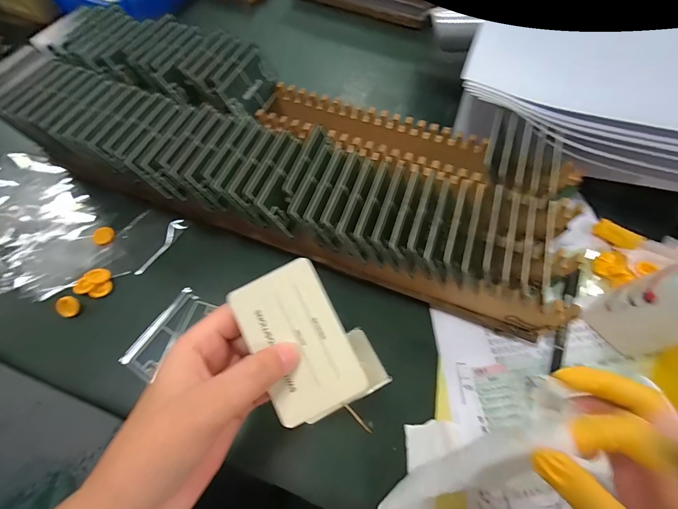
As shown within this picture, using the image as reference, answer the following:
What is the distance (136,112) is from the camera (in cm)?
29.4

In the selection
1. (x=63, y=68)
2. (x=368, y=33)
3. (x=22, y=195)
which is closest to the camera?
(x=63, y=68)

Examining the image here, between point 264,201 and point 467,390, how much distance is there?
0.828 ft

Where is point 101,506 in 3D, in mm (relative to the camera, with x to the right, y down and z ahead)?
(-114, 121, 151)

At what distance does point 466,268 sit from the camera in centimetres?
32.3

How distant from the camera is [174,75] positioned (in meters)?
0.327

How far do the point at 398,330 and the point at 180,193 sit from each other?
0.258 m

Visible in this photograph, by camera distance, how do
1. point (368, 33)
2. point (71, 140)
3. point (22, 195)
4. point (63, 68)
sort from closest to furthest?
point (71, 140) → point (63, 68) → point (22, 195) → point (368, 33)

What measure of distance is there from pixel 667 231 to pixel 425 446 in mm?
375

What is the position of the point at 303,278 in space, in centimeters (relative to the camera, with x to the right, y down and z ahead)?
(-2.2, 1.4, 19.1)

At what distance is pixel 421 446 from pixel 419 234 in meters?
0.191

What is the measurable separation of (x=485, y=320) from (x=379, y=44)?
48.1cm

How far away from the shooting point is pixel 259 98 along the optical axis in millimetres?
352

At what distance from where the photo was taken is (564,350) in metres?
0.322

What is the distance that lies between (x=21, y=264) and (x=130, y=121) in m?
0.208

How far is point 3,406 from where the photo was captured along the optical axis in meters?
0.904

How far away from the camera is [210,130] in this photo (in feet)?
0.941

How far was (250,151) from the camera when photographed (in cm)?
28.2

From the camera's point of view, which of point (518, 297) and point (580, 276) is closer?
point (518, 297)

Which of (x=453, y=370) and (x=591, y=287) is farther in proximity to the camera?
(x=591, y=287)

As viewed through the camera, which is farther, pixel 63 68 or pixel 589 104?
pixel 589 104

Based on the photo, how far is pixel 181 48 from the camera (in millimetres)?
339

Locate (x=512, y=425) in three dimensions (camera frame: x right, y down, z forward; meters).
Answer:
(0.152, 0.150, 0.290)
